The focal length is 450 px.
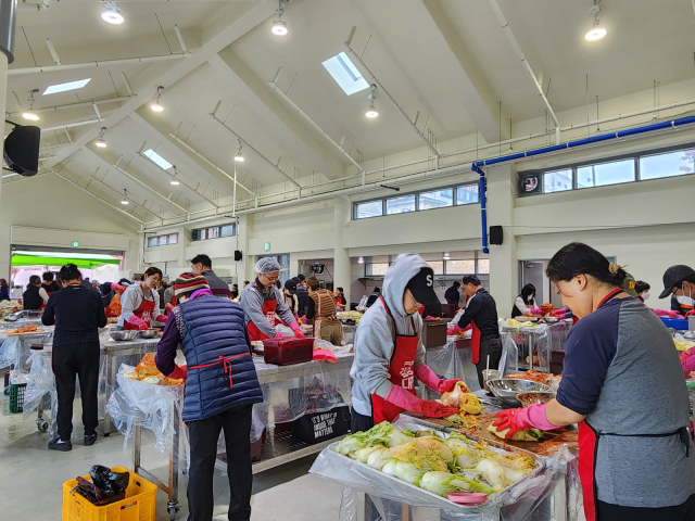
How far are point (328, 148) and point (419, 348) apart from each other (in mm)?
10621

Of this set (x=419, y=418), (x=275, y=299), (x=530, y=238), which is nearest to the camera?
(x=419, y=418)

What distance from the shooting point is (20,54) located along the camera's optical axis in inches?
303

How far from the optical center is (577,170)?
9188 millimetres

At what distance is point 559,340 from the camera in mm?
7992

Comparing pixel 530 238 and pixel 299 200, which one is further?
pixel 299 200

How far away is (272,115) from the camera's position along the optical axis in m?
11.1

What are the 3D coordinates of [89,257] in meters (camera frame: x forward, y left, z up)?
(20.22, 11.68, 0.12)

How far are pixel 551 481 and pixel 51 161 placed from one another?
20.2 m

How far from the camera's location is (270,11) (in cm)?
827

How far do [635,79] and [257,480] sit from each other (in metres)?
8.84

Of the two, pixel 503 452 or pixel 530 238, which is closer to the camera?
pixel 503 452

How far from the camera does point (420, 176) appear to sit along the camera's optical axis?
10711 millimetres

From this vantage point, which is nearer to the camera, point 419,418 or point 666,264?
point 419,418

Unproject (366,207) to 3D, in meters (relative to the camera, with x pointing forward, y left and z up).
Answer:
(13.14, -0.56, 1.55)

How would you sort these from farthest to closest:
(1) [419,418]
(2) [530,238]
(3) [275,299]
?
(2) [530,238], (3) [275,299], (1) [419,418]

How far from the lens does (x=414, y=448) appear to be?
66.4 inches

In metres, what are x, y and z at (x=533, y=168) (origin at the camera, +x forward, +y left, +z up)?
(9.67, -4.04, 1.99)

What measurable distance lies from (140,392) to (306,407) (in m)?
1.35

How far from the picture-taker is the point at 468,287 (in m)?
5.81

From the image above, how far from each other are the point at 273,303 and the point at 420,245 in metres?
7.62

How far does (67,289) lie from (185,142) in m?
10.4

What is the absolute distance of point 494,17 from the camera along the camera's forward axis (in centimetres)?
760
